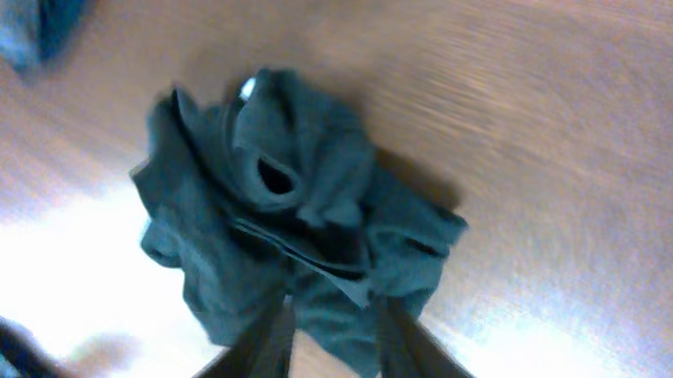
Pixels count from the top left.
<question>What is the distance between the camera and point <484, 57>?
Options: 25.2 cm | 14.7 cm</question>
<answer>25.2 cm</answer>
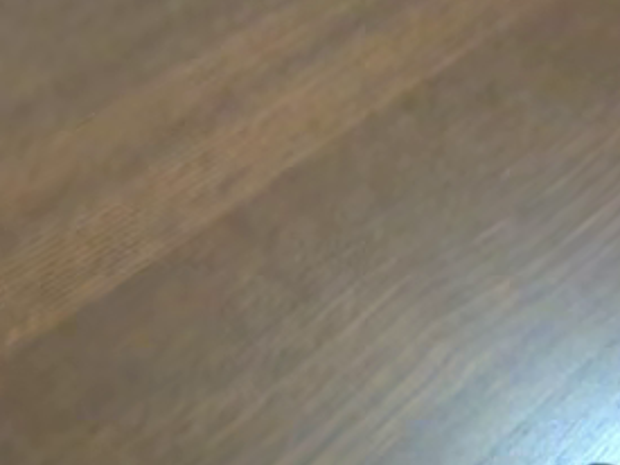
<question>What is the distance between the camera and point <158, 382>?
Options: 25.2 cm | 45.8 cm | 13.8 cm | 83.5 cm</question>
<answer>25.2 cm</answer>
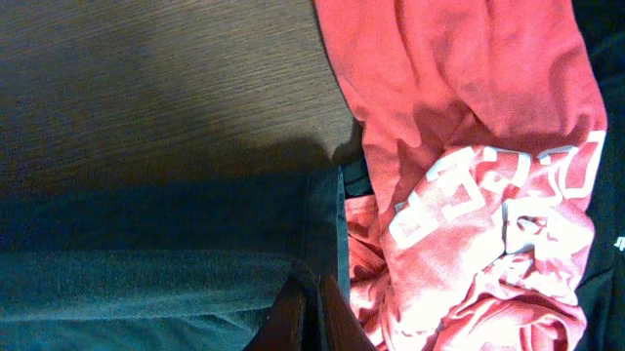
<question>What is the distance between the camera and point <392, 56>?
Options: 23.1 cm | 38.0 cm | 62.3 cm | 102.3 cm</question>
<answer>23.1 cm</answer>
